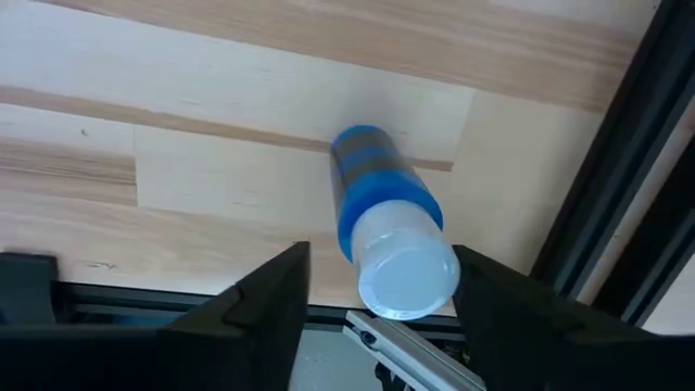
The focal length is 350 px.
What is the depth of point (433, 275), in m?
0.088
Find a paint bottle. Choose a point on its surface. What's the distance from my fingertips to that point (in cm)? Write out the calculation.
Where the fingertips would meet: pixel (383, 257), depth ≈ 10.9 cm
Paint bottle: pixel (392, 242), depth ≈ 8.9 cm
Ahead = object depth - fingertip depth = 8.9 - 10.9 = -2.0 cm
Right of the fingertips ≈ 0.0 cm
Down from the fingertips ≈ -0.7 cm
Total distance = √(ahead² + right² + down²) = √((-2.0)² + 0.0² + (-0.7)²) = 2.1 cm
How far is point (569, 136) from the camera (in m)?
0.187
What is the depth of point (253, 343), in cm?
6.0
